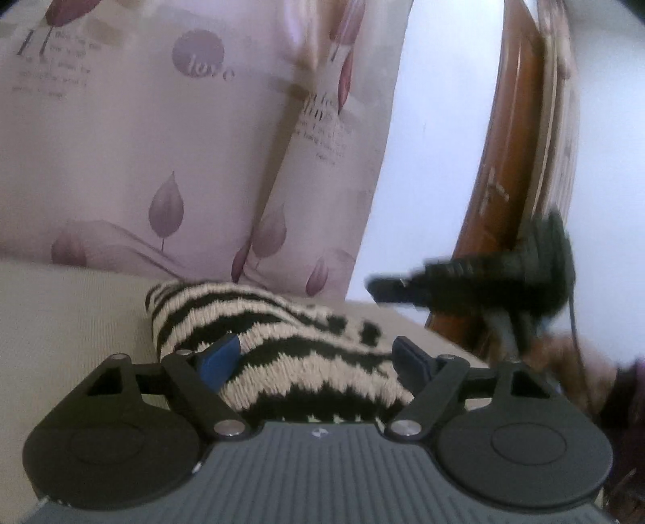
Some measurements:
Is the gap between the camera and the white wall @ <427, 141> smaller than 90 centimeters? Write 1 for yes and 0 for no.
1
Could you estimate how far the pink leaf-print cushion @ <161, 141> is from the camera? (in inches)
14.0 inches
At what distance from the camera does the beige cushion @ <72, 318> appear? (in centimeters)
20.8 centimeters
